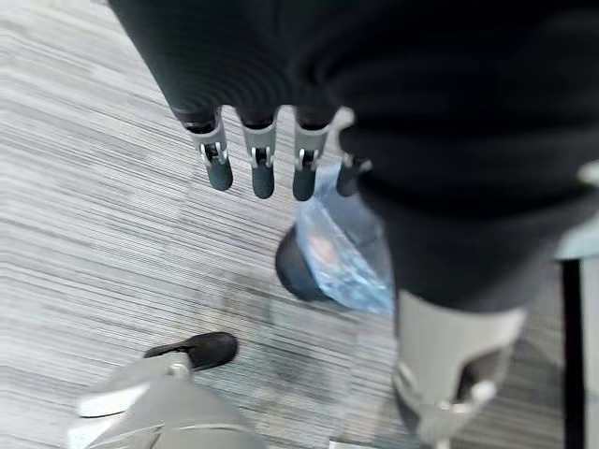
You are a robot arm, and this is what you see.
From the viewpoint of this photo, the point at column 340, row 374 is 63.7 centimeters away.
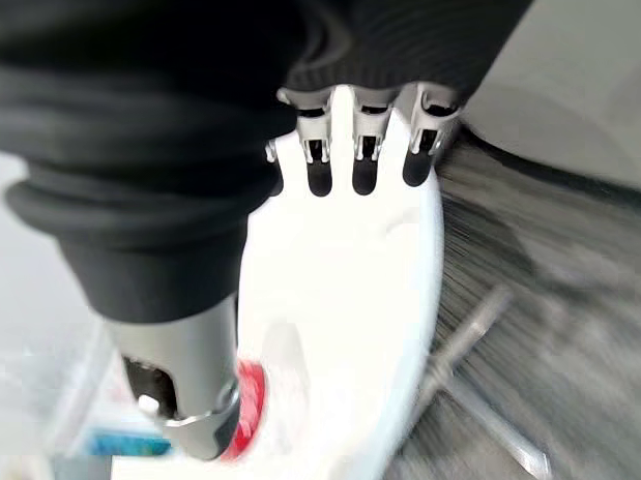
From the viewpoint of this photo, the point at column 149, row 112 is 4.7 centimeters away.
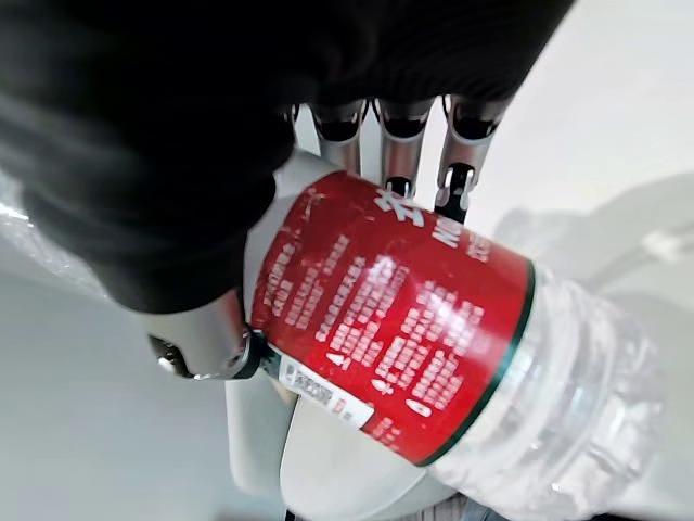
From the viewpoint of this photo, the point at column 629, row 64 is 24.8 centimeters away.
